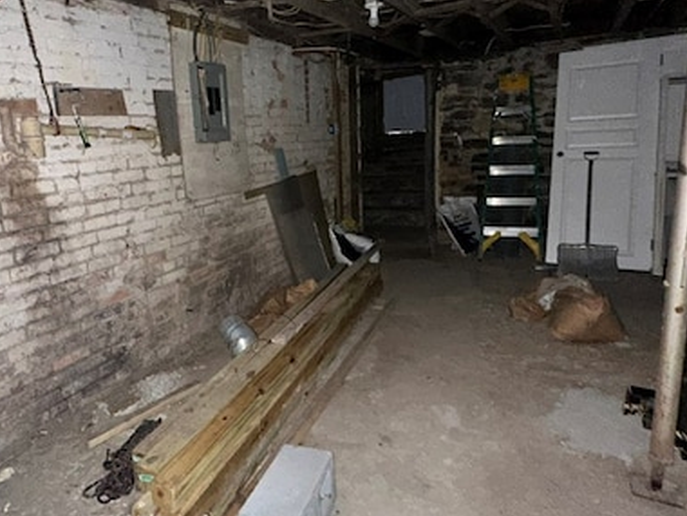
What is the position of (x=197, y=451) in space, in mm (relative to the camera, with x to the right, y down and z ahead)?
(-682, 880, 2125)

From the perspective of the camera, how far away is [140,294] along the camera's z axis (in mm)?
3257

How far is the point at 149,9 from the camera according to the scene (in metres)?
3.09

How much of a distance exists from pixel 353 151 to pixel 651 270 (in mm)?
3730

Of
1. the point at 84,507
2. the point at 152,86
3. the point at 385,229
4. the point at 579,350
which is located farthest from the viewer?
the point at 385,229

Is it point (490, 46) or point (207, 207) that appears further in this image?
point (490, 46)

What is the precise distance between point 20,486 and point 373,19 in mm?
3745

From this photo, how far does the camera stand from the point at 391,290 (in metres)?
5.23

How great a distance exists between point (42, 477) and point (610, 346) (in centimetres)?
392

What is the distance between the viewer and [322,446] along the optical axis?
2720 millimetres

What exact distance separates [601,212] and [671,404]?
386 cm

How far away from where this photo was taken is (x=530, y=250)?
656 cm

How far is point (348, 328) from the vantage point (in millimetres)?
4087

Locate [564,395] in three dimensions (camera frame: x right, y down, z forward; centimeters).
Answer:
(138, 86, 326)

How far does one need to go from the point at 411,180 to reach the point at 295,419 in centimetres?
599

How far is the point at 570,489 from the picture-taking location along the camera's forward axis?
8.18ft

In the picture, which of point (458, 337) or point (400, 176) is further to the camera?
point (400, 176)

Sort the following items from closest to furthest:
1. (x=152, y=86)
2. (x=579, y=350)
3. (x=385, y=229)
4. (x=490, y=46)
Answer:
1. (x=152, y=86)
2. (x=579, y=350)
3. (x=490, y=46)
4. (x=385, y=229)

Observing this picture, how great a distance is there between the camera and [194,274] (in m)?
3.76

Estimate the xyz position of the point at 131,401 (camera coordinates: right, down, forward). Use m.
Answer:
(-1.43, 0.94, 3.01)

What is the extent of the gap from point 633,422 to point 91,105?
3748mm

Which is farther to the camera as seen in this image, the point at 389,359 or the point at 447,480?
the point at 389,359

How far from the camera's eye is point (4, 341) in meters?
2.40
